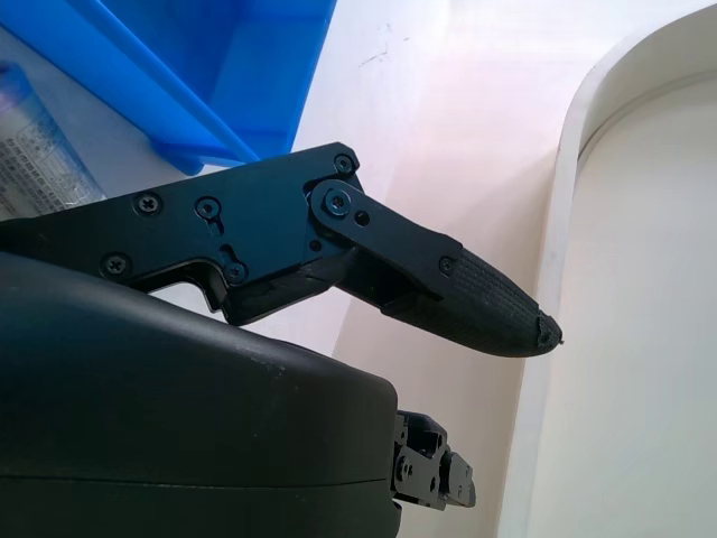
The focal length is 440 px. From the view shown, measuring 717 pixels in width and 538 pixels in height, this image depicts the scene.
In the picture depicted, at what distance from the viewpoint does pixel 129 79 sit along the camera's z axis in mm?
187

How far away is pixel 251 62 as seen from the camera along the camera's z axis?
0.928 ft

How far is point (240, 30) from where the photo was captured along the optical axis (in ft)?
0.955

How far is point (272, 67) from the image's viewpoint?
27.8cm

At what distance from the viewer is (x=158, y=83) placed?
0.182 m

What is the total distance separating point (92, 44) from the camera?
0.166 metres

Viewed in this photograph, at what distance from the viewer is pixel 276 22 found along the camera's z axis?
28.5 centimetres

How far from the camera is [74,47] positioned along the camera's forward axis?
175 mm

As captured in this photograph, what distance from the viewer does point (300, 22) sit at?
28.1cm
